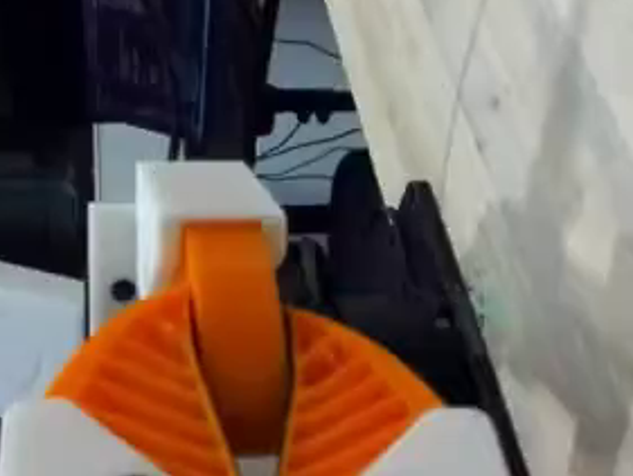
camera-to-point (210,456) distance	6 inches
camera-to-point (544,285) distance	14 inches
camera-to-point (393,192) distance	22 inches
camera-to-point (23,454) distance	5 inches
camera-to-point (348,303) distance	17 inches
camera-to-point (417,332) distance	17 inches
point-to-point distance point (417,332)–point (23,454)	12 inches
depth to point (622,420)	12 inches
